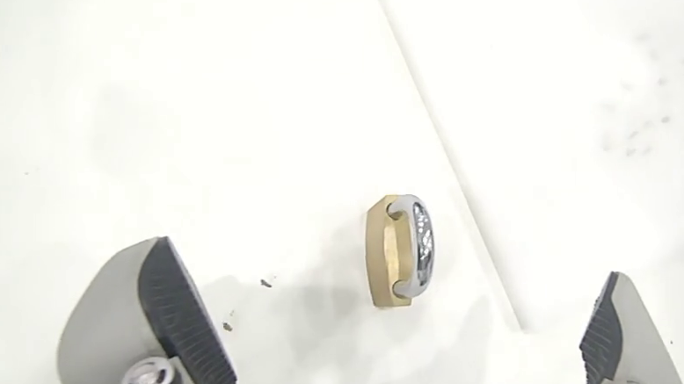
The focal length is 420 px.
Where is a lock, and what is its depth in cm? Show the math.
Pixel: (396, 251)
Edges: (399, 195), (399, 307)
Size in the image = 307 - 195 = 112 px
Actual size ~ 4.7 cm
Distance from the camera = focal length * actual size / size in the image = 420 * 4.7 / 112 = 17.6 cm
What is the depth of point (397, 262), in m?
0.173
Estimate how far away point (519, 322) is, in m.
0.218
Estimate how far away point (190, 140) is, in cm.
17.9
